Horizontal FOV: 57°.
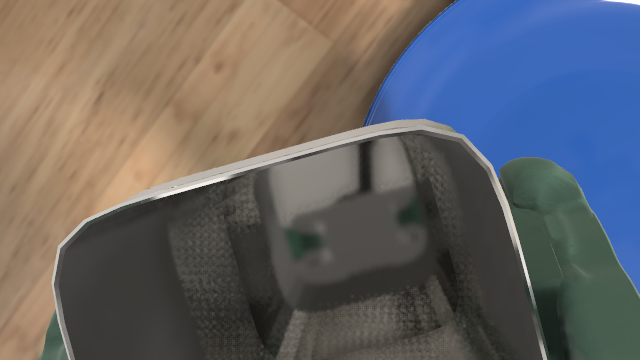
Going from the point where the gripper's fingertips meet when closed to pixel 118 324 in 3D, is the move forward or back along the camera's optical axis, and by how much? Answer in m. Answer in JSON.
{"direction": "back", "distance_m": 0.022}

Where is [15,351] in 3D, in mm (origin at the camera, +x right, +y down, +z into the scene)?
(-141, 80, 275)

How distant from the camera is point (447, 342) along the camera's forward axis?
18.8 cm

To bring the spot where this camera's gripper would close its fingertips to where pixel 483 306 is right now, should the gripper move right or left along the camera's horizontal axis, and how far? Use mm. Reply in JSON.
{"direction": "right", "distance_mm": 41}

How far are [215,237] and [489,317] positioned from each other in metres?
0.089

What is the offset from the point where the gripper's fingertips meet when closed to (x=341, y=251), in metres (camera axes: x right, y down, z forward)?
(0.008, 0.003, 0.068)

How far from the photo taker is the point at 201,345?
0.152 meters

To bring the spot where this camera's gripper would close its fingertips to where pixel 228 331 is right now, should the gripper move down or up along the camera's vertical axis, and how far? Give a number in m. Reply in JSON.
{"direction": "down", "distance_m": 0.024}

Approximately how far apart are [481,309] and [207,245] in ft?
0.266

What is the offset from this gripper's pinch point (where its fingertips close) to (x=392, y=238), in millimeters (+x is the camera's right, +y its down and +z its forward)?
(25, -1, 67)

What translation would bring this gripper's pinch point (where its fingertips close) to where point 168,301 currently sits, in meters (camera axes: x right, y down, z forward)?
(-0.035, 0.007, 0.005)

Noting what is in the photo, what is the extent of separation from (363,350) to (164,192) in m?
0.132

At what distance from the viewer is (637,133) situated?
0.239 meters

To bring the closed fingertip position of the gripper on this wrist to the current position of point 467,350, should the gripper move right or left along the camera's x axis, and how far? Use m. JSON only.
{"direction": "right", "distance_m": 0.044}

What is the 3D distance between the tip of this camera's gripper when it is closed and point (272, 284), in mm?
74

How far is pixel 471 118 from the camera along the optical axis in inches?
9.56

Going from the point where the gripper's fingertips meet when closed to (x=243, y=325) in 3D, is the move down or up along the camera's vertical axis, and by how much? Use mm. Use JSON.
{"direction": "down", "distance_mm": 26}

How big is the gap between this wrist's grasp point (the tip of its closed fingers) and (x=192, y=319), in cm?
3.9

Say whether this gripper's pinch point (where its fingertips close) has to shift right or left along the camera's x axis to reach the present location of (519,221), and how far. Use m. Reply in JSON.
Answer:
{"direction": "right", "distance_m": 0.038}

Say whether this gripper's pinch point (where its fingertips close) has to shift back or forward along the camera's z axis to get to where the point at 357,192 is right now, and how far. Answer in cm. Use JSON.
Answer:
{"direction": "forward", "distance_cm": 6.6}
